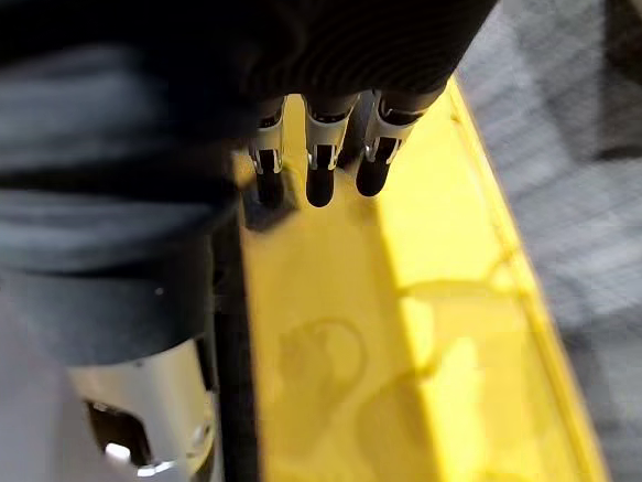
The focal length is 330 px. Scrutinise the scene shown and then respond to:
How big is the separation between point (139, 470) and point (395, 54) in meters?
0.12

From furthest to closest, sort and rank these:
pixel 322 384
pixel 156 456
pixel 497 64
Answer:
pixel 497 64, pixel 322 384, pixel 156 456

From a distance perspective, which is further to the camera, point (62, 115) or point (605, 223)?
point (605, 223)

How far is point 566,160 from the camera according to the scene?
51.9 cm

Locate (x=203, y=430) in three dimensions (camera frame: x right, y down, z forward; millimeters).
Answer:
(-31, 49, 82)

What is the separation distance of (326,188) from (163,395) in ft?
0.40

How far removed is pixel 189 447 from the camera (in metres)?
0.08

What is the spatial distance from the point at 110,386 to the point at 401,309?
0.38 m

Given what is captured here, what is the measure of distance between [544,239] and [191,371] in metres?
0.58

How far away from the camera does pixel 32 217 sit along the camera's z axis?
0.05 metres

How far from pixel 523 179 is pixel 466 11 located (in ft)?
1.86

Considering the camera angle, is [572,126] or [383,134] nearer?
[383,134]

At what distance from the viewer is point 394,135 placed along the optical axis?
0.13 meters

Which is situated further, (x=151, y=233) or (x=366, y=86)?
(x=366, y=86)

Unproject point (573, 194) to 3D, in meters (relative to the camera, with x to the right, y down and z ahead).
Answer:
(0.363, -0.066, 0.507)

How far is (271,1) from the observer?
48 millimetres

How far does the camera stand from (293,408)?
459 mm

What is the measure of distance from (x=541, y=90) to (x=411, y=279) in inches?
15.49

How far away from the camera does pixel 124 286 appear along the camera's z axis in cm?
5.5

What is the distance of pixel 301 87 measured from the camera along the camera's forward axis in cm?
7.8

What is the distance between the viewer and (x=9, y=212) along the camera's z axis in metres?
0.05

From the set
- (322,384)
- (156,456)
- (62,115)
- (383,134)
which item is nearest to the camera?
(62,115)

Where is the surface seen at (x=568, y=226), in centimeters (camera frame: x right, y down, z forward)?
(35.6, -2.0, 50.3)
